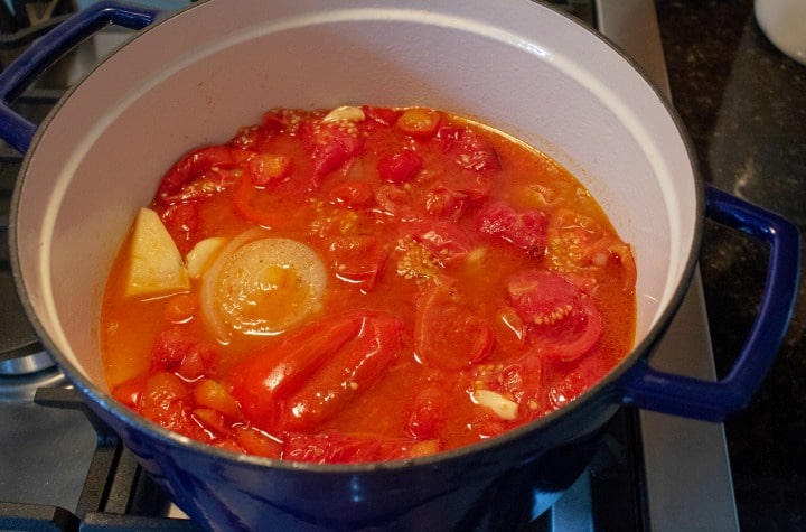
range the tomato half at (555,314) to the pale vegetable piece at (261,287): 0.134 m
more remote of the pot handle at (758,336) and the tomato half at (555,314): the tomato half
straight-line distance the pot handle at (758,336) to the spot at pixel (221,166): 0.290 m
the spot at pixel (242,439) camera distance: 0.502 m
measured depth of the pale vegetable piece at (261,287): 0.551 m
